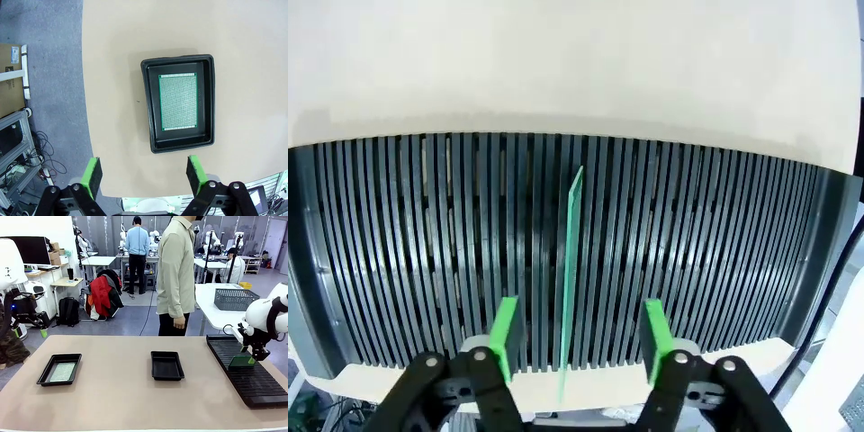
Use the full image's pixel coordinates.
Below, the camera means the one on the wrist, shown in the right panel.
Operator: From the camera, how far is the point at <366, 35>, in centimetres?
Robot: Close to 15.4 centimetres.
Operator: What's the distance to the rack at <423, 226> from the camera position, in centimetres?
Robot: 18.6 centimetres or so.
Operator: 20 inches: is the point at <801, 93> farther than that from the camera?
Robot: no
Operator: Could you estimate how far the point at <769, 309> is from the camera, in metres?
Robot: 0.265 metres, roughly.
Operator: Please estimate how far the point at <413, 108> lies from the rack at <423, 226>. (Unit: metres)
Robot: About 0.076 metres.
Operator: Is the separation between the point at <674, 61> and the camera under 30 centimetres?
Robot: yes
